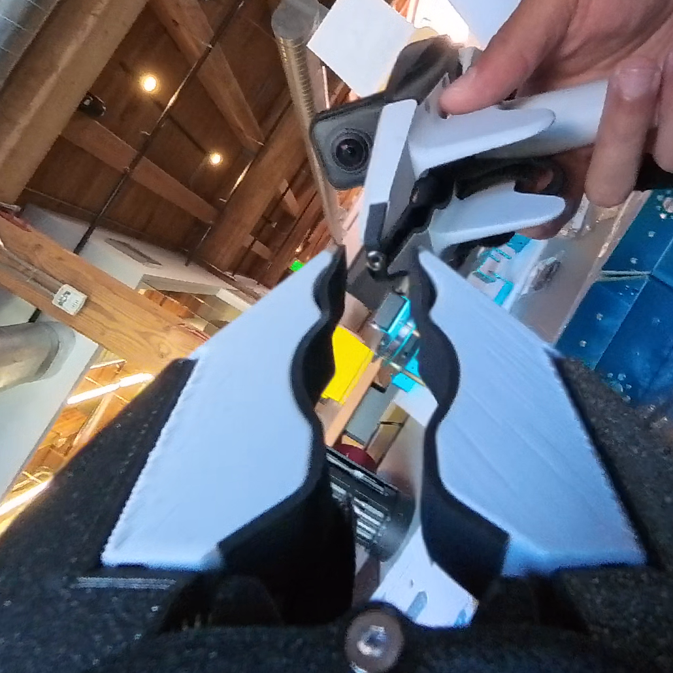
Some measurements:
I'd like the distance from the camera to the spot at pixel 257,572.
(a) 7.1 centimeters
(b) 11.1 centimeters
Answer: (a)
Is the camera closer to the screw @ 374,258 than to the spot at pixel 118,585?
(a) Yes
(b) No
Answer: (b)
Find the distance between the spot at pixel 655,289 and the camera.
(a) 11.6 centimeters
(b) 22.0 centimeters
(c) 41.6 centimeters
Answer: (b)
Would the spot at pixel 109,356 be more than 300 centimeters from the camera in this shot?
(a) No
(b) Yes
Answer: (b)
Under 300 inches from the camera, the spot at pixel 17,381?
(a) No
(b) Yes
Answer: (b)
